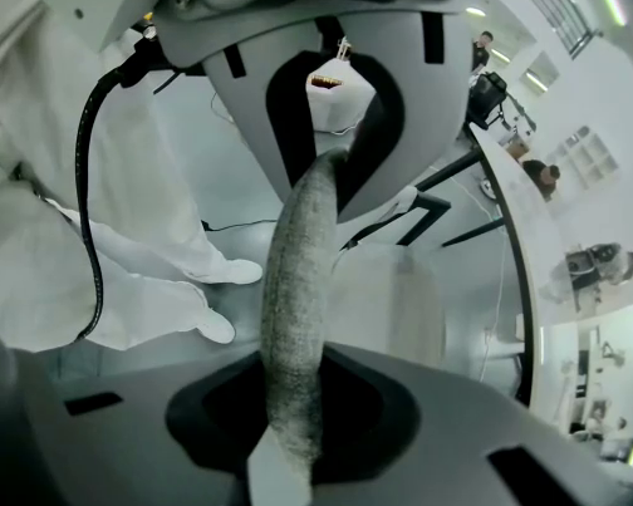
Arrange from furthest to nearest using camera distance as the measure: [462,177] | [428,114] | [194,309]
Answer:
1. [462,177]
2. [194,309]
3. [428,114]

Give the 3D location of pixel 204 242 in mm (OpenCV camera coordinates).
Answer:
(-358, -30, 543)

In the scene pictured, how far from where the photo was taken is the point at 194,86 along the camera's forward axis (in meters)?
1.15

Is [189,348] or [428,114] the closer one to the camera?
[428,114]

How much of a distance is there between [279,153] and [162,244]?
1.594ft

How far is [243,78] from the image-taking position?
4.9 centimetres

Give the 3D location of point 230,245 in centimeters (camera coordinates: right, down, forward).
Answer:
(-42.9, -3.6, 88.8)

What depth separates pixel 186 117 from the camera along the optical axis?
1044 millimetres

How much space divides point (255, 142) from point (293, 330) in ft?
0.28

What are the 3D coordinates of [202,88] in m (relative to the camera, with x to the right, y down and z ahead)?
(-0.962, -1.436, 1.144)

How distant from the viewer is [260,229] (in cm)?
95.1

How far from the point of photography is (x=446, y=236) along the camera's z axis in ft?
4.44

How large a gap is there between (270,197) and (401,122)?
3.401 feet

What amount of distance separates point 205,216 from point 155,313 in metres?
0.64

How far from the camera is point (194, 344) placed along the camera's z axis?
0.69 meters

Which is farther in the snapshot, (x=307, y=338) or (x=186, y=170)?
(x=186, y=170)

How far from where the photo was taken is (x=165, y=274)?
776mm

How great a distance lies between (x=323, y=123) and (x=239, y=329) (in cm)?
142.8

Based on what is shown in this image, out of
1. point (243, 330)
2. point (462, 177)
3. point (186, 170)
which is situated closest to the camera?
point (243, 330)

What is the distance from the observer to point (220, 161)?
1.01m

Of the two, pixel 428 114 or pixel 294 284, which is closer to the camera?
pixel 428 114

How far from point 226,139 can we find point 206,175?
0.991 feet

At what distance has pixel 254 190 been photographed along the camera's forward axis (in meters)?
1.00
